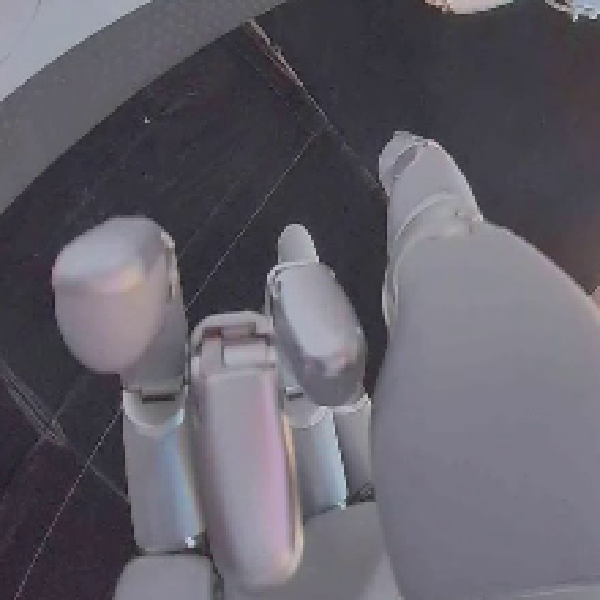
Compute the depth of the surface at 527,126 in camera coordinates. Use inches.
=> 31.7
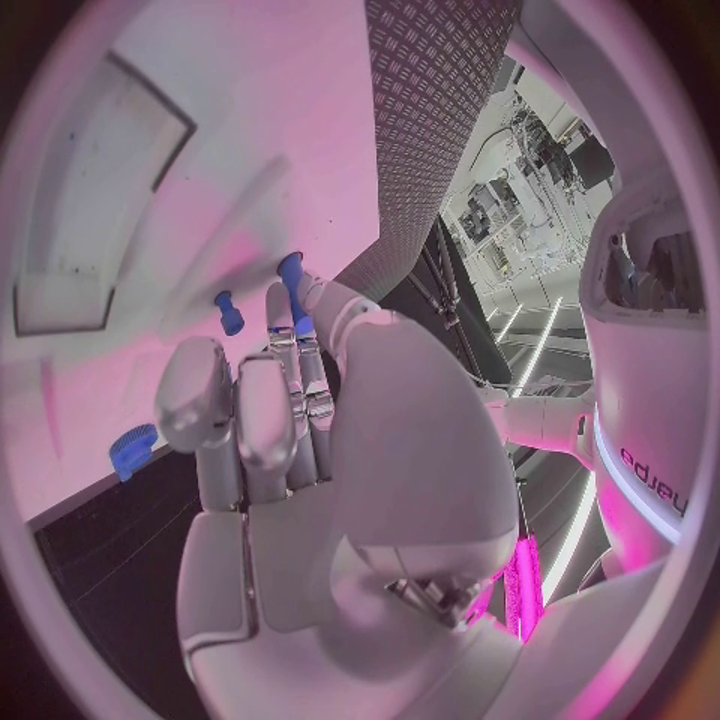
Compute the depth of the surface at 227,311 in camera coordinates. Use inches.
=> 4.0
